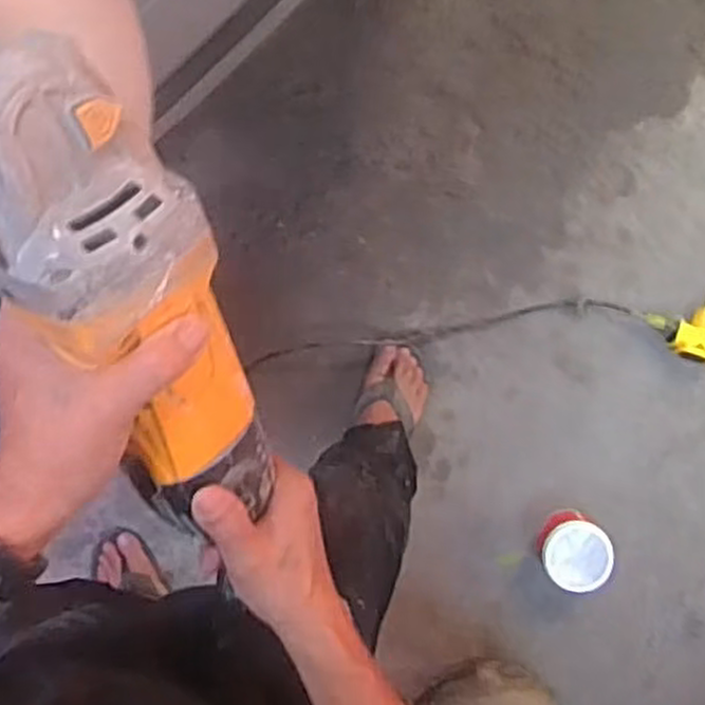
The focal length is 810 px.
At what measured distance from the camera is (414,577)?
1327 millimetres

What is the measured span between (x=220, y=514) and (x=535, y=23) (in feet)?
3.537

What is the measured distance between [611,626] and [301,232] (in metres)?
0.810

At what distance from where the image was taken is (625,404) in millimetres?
1309

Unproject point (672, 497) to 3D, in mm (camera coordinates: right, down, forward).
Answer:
(510, 229, 1312)

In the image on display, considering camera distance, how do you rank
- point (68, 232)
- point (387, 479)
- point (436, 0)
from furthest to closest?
1. point (436, 0)
2. point (387, 479)
3. point (68, 232)

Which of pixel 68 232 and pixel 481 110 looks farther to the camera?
pixel 481 110

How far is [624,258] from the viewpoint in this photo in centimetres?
128.2

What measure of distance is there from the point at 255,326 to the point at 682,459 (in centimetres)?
71.9

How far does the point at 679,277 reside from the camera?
1269 mm

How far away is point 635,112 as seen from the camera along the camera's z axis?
1.270m

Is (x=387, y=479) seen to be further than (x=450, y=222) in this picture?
No

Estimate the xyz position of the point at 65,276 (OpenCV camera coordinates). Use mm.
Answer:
(-119, -32, 335)

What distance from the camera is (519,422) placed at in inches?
52.20

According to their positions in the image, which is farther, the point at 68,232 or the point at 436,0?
the point at 436,0

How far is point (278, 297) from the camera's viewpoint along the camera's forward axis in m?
1.344

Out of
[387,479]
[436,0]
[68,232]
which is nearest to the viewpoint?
[68,232]

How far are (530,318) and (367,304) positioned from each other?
261mm

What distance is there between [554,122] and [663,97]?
17.2 cm

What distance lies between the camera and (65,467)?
37.9 cm

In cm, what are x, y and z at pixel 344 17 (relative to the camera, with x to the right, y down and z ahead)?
(-1.3, -52.8, 125.8)

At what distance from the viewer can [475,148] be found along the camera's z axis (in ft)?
4.213

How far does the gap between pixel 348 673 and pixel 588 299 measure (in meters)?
0.931
